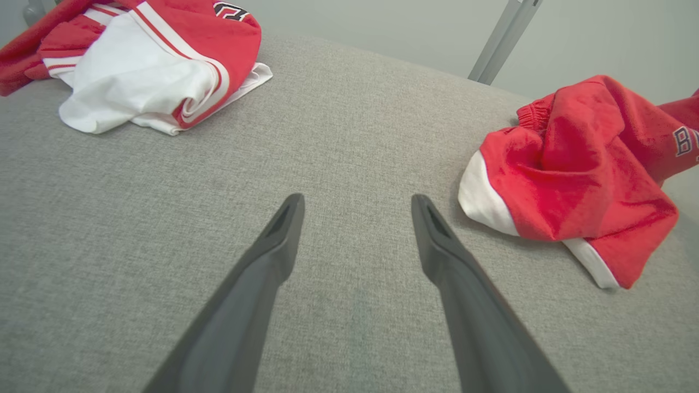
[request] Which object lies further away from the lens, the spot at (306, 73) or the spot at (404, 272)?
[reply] the spot at (306, 73)
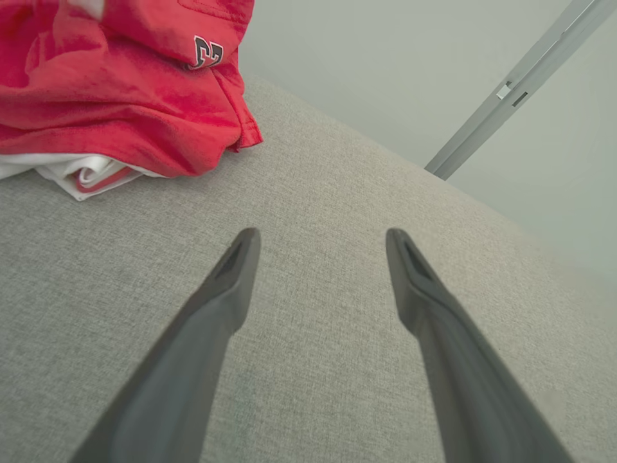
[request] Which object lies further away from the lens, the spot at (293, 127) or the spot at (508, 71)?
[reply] the spot at (508, 71)
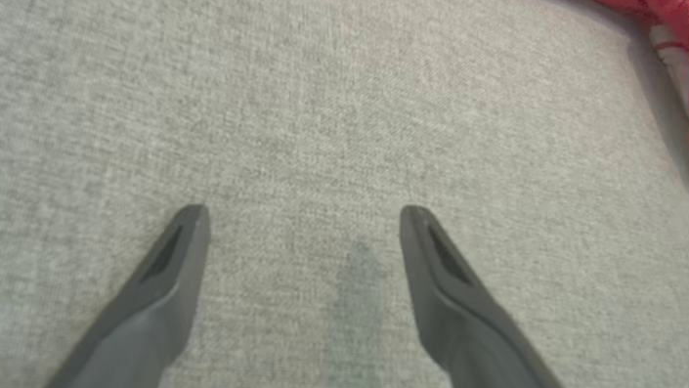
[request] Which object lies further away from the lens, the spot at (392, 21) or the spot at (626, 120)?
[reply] the spot at (626, 120)
